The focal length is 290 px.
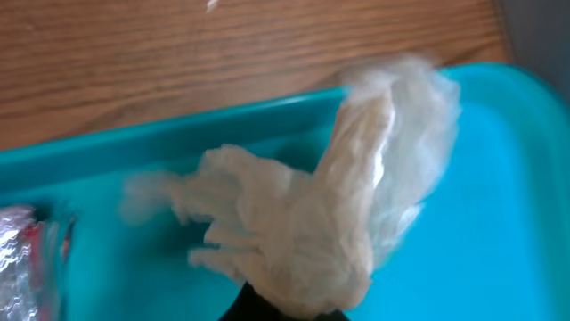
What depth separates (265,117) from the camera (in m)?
0.125

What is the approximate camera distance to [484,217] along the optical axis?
15.3cm

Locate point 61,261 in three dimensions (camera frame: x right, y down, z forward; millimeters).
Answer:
(-88, 39, 112)

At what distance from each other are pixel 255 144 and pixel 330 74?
0.052 metres

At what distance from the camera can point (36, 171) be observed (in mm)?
111

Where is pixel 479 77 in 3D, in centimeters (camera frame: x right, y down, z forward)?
(9.4, -4.1, 13.8)

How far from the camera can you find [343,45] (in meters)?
0.145

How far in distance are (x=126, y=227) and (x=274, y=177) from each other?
0.238 feet

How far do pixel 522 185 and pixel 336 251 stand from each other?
0.435 ft

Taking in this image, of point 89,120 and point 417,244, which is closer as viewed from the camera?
point 89,120

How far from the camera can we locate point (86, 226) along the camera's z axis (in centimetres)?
12.1

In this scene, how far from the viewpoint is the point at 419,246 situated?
146mm

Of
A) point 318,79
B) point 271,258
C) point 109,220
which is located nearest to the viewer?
point 271,258

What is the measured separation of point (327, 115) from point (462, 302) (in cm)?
12.2

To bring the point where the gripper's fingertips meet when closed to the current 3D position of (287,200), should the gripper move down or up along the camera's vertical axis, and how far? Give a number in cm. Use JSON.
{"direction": "up", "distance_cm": 2.1}

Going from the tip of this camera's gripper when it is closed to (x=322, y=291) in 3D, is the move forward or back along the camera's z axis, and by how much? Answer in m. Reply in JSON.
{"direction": "back", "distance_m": 0.025}

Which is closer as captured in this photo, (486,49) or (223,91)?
(223,91)

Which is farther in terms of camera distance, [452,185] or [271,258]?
[452,185]

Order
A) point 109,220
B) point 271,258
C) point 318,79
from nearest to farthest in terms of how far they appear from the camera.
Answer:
point 271,258, point 109,220, point 318,79

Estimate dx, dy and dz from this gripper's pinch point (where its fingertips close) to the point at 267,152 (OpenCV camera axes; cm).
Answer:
(-0.7, -3.8, 3.8)

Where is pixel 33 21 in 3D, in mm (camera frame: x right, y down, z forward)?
(-108, -60, 123)

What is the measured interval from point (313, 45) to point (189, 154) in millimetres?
80

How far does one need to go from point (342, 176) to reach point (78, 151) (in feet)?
0.322

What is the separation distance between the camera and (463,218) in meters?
0.151

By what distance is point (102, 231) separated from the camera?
0.399ft

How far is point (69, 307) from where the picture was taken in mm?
116

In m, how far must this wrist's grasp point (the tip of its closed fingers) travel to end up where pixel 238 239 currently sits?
0.017
